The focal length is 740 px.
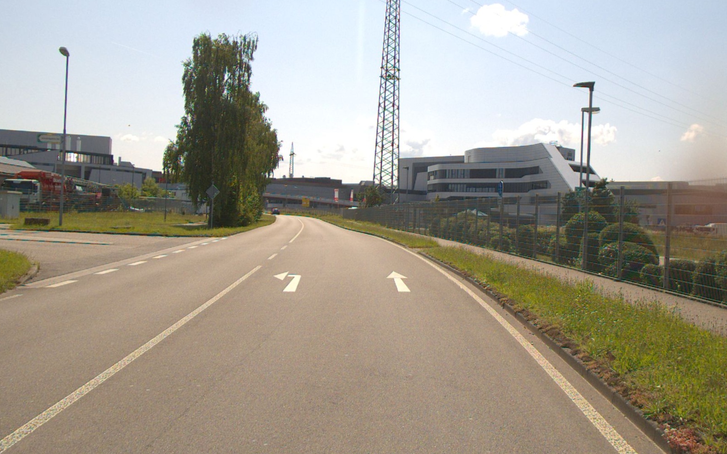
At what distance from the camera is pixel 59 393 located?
20.5 ft

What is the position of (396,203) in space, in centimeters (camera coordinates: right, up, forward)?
(285, 193, 6382)

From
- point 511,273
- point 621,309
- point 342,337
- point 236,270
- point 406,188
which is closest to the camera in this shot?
point 342,337

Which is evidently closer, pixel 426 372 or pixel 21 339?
pixel 426 372

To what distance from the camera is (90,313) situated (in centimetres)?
1104

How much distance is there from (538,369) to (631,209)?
1041 centimetres

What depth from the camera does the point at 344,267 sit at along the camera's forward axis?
20.3 metres

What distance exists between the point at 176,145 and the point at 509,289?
1922 inches

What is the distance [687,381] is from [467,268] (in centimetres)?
1220

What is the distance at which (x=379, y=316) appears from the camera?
10.8 m

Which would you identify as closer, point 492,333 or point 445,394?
point 445,394

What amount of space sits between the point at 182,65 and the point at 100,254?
119 feet

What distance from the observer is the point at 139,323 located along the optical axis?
33.2ft

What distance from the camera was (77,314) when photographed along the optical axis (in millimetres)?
10971

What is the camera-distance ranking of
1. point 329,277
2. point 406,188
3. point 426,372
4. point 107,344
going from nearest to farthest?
point 426,372 < point 107,344 < point 329,277 < point 406,188

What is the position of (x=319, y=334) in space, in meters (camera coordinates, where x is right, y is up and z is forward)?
(-0.54, -1.27, 9.18)

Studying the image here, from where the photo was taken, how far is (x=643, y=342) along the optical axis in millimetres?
7038

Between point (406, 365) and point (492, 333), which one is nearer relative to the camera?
point (406, 365)

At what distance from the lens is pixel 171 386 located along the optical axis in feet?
21.3

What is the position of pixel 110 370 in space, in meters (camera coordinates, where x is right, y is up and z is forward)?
(-2.40, -1.30, 7.17)

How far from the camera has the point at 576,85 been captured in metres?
20.2

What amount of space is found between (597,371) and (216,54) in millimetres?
53085

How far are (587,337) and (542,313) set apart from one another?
2.23 metres
